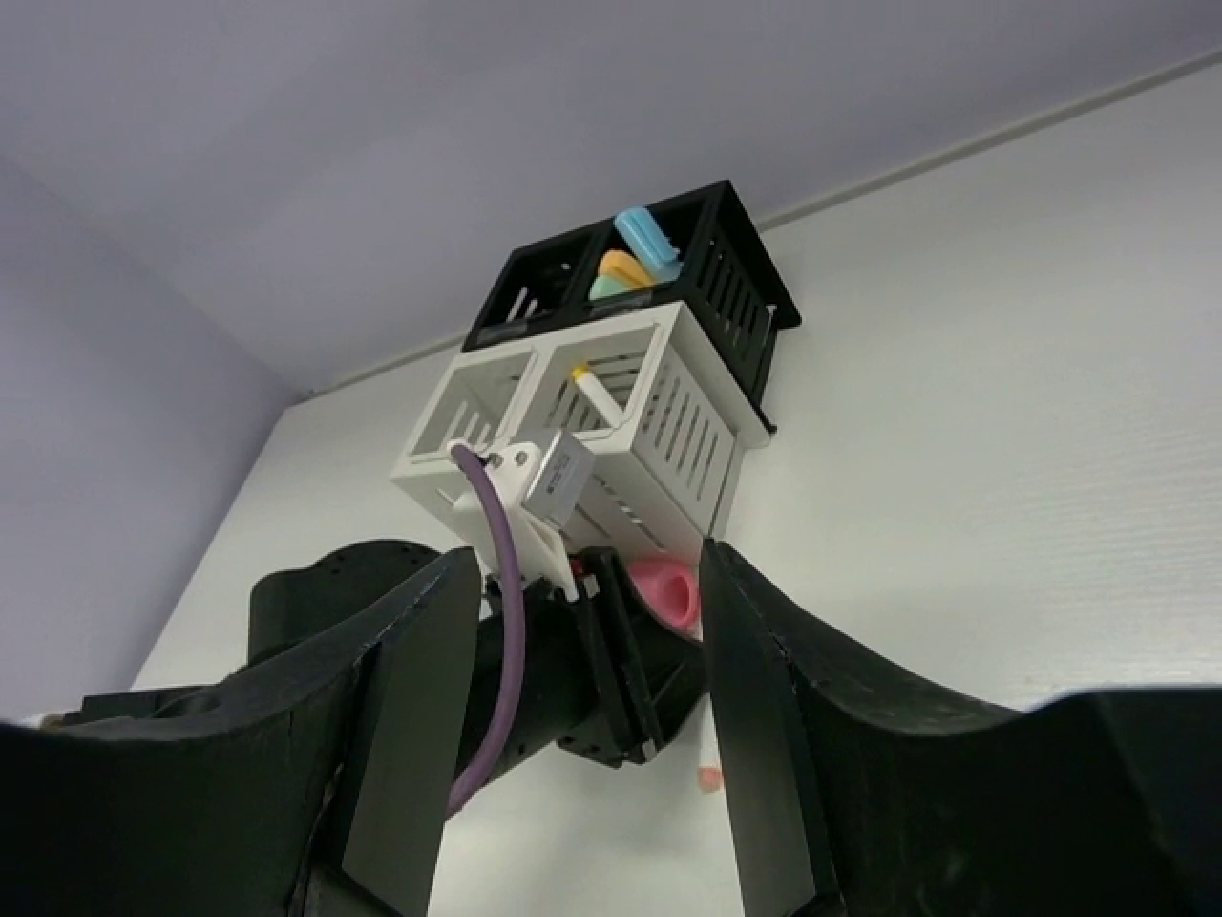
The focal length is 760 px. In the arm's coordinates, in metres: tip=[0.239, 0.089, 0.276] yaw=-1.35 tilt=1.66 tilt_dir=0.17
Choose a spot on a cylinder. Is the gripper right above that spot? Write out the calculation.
Cylinder: at (667, 591)
Where the gripper would land: (941, 898)
Gap right in the image ≈ -0.094 m
Gap up in the image ≈ 0.165 m
Image right, in the arm's axes = (cos(yaw), sin(yaw)) = (cos(-1.35), sin(-1.35)) = (0.219, -0.976)
Image up, in the arm's axes = (-sin(yaw), cos(yaw)) = (0.976, 0.219)
Move = gap right * image right + gap up * image up = -0.094 * (0.219, -0.976) + 0.165 * (0.976, 0.219) = (0.140, 0.128) m
New position = tip + move = (0.239, 0.089) + (0.140, 0.128) = (0.379, 0.217) m
Length of the move = sqrt(0.140^2 + 0.128^2) = 0.190 m
Lined up (within 0.02 m)? 0.190 >= 0.02, so no
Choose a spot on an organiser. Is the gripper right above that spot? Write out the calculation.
Organiser: at (611, 430)
Where the gripper would land: (941, 898)
Gap right in the image ≈ -0.069 m
Gap up in the image ≈ 0.193 m
Image right, in the arm's axes = (cos(yaw), sin(yaw)) = (cos(-1.35), sin(-1.35)) = (0.219, -0.976)
Image up, in the arm's axes = (-sin(yaw), cos(yaw)) = (0.976, 0.219)
Move = gap right * image right + gap up * image up = -0.069 * (0.219, -0.976) + 0.193 * (0.976, 0.219) = (0.173, 0.110) m
New position = tip + move = (0.239, 0.089) + (0.173, 0.110) = (0.412, 0.199) m
Length of the move = sqrt(0.173^2 + 0.110^2) = 0.205 m
Lined up (within 0.02 m)? 0.205 >= 0.02, so no
